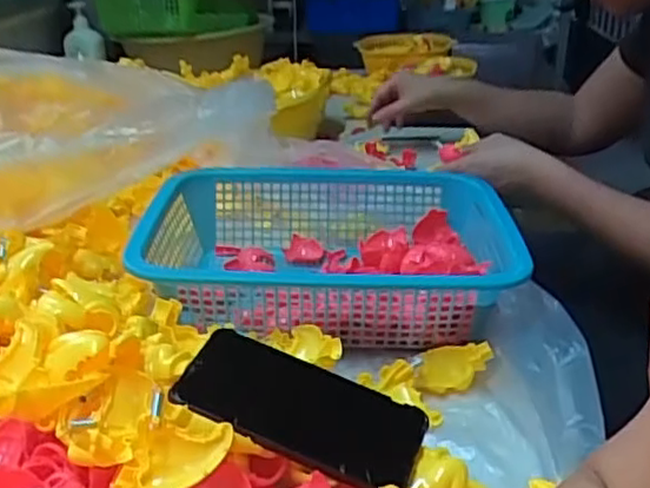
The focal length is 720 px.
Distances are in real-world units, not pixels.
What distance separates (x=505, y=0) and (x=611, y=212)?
5.312 feet

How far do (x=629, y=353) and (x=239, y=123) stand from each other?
52.3 cm

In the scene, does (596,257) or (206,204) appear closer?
(206,204)

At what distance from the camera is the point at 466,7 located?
2.23 metres

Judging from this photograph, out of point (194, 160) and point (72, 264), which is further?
point (194, 160)

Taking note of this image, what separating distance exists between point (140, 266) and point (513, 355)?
30.5 cm

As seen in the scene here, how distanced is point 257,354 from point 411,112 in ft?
2.17

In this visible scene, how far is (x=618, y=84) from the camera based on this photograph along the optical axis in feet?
3.41

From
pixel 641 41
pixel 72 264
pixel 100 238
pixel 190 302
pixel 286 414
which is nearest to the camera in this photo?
pixel 286 414

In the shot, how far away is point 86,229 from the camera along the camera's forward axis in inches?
31.59

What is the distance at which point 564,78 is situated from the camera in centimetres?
237.6

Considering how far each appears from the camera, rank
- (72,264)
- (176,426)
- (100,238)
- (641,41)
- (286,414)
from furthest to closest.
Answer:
1. (641,41)
2. (100,238)
3. (72,264)
4. (286,414)
5. (176,426)

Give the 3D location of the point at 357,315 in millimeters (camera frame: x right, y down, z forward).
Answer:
(28, 61, 622)

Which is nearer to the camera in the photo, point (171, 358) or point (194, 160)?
point (171, 358)

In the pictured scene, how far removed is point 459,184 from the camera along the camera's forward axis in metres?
0.79

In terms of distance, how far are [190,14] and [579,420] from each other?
1.09 metres

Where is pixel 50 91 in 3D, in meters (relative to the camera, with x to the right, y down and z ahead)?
(-0.368, -0.204, 0.968)

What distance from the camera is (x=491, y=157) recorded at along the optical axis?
85.8 cm

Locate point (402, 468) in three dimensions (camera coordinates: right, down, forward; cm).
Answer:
(5.4, 15.7, 50.7)

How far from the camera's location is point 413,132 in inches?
45.81

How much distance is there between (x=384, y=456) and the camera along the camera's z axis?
20.05 inches

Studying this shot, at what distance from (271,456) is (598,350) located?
0.50 metres

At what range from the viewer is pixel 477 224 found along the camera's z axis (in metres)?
0.75
